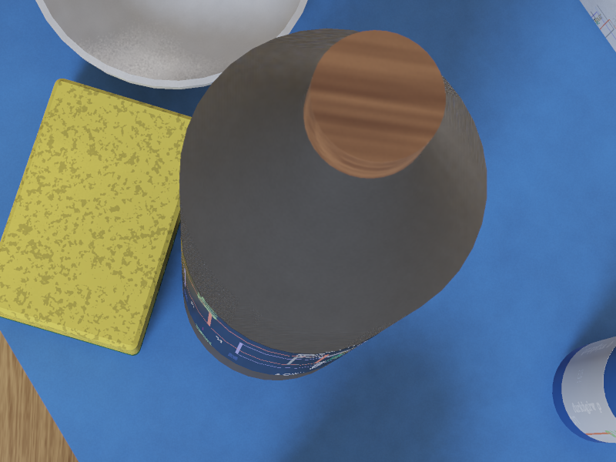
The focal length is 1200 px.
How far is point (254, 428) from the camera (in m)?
0.553
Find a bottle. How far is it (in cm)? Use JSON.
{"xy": [323, 198], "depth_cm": 28.8}
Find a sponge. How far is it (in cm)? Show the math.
Position in the image: (94, 218)
Endpoints: (59, 334), (130, 99)
Apparent size = sqrt((130 - 59)^2 + (334 - 99)^2) = 245 px
Real size ≈ 11.0 cm
Distance from the camera = focal length * real size / apparent size = 1200 * 11.0 / 245 = 53.9 cm
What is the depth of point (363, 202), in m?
0.287
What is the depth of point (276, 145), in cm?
29.3
